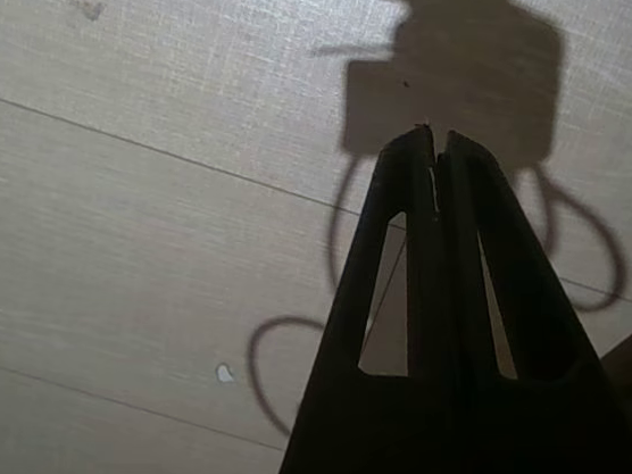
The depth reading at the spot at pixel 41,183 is 50.2cm.
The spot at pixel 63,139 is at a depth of 48.8cm.
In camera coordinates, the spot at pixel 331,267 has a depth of 50.7cm.
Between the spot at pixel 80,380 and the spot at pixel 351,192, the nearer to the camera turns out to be the spot at pixel 351,192.
